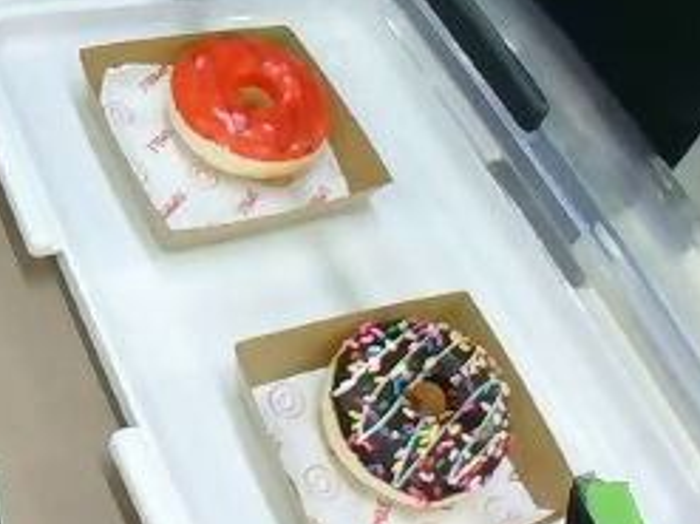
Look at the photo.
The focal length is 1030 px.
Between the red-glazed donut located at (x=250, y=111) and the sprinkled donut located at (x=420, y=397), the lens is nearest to the sprinkled donut.
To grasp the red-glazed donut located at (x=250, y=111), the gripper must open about 8.9 cm.
